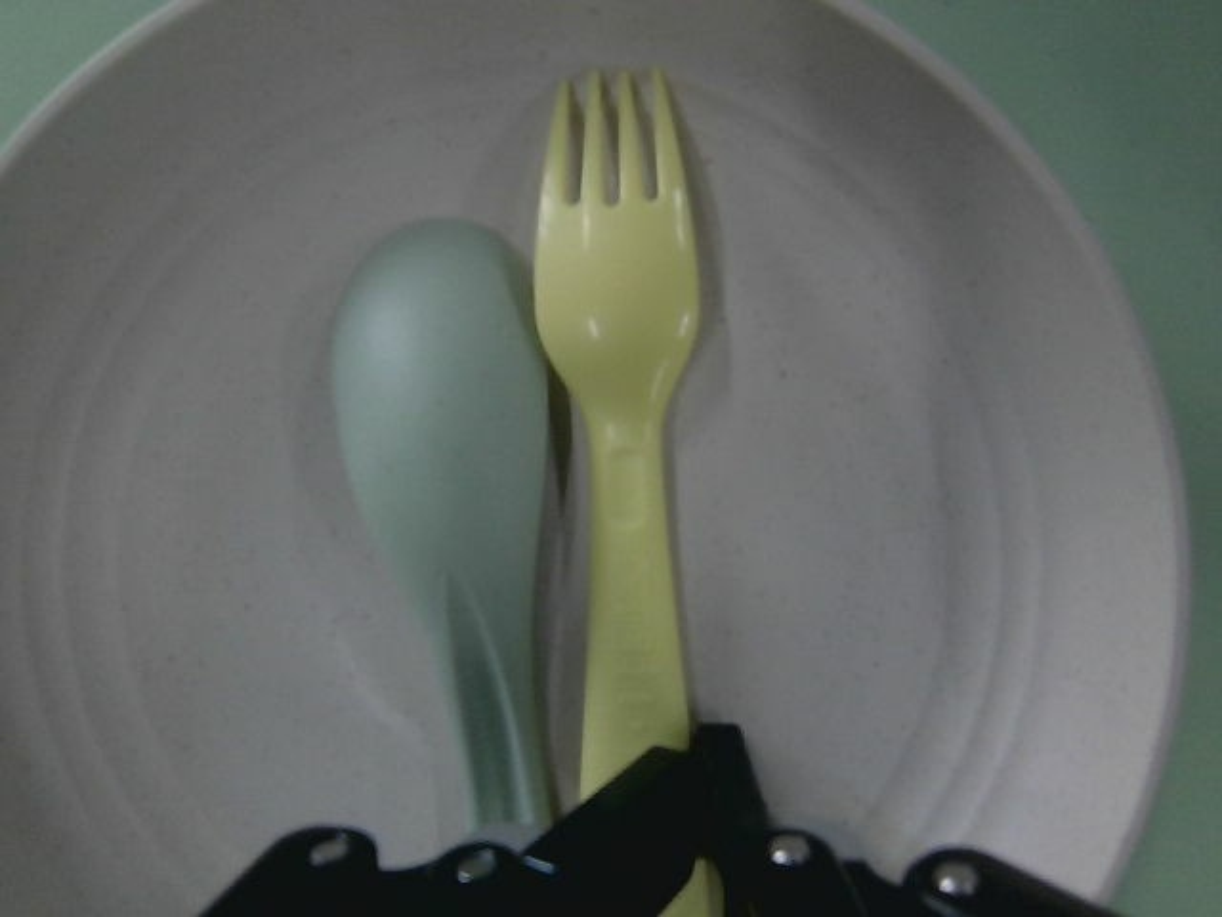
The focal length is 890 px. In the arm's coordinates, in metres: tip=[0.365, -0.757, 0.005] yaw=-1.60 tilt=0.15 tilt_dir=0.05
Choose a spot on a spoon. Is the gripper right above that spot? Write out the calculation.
Spoon: at (440, 440)
Spot straight below the gripper: (681, 781)
Gap right in the picture: about -0.039 m
Gap up in the picture: about 0.061 m
Picture right, in the arm's axes = (cos(yaw), sin(yaw)) = (cos(-1.60), sin(-1.60)) = (-0.029, -1.000)
Picture up, in the arm's axes = (-sin(yaw), cos(yaw)) = (1.000, -0.029)
Move = gap right * picture right + gap up * picture up = -0.039 * (-0.029, -1.000) + 0.061 * (1.000, -0.029) = (0.062, 0.037) m
New position = tip + move = (0.365, -0.757) + (0.062, 0.037) = (0.427, -0.720) m
Distance to move = sqrt(0.062^2 + 0.037^2) = 0.072 m
Lined up (within 0.02 m)? 0.072 >= 0.02, so no
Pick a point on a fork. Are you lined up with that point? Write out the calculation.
Fork: at (619, 383)
Spot straight below the gripper: (681, 781)
Gap right in the picture: about -0.010 m
Gap up in the picture: about 0.070 m
Picture right, in the arm's axes = (cos(yaw), sin(yaw)) = (cos(-1.60), sin(-1.60)) = (-0.029, -1.000)
Picture up, in the arm's axes = (-sin(yaw), cos(yaw)) = (1.000, -0.029)
Move = gap right * picture right + gap up * picture up = -0.010 * (-0.029, -1.000) + 0.070 * (1.000, -0.029) = (0.070, 0.008) m
New position = tip + move = (0.365, -0.757) + (0.070, 0.008) = (0.435, -0.749) m
Distance to move = sqrt(0.070^2 + 0.008^2) = 0.070 m
Lined up (within 0.02 m)? 0.070 >= 0.02, so no
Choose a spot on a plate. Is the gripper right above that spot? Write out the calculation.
Plate: at (917, 478)
Spot straight below the gripper: (681, 781)
Gap right in the picture: about 0.041 m
Gap up in the picture: about 0.053 m
Picture right, in the arm's axes = (cos(yaw), sin(yaw)) = (cos(-1.60), sin(-1.60)) = (-0.029, -1.000)
Picture up, in the arm's axes = (-sin(yaw), cos(yaw)) = (1.000, -0.029)
Move = gap right * picture right + gap up * picture up = 0.041 * (-0.029, -1.000) + 0.053 * (1.000, -0.029) = (0.052, -0.043) m
New position = tip + move = (0.365, -0.757) + (0.052, -0.043) = (0.417, -0.800) m
Distance to move = sqrt(0.052^2 + (-0.043)^2) = 0.067 m
Lined up (within 0.02 m)? 0.067 >= 0.02, so no
